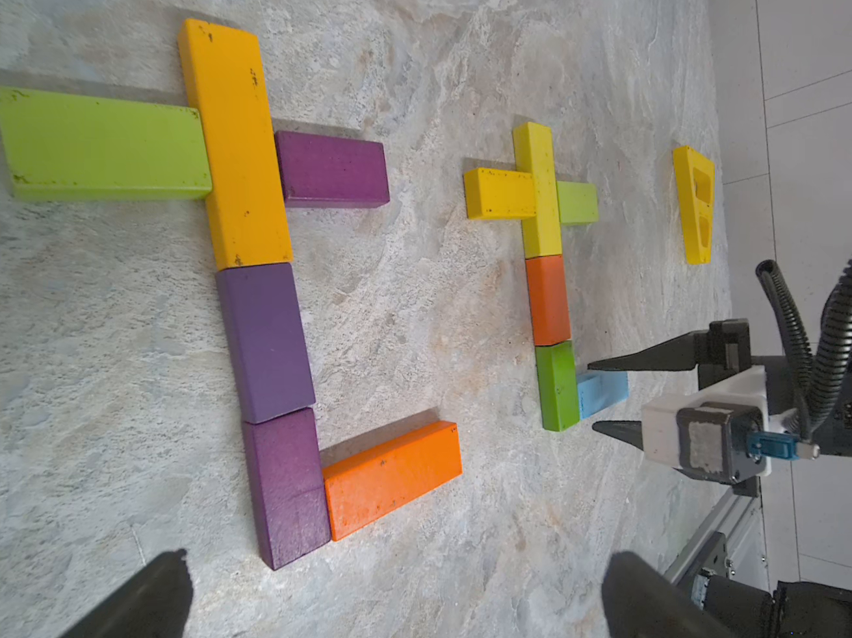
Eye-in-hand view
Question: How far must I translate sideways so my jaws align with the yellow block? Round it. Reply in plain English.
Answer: Probably 6 cm to the left.

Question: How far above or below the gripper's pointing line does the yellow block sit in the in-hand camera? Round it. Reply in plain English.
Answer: Move 7 cm up.

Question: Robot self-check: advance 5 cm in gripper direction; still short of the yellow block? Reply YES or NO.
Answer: YES

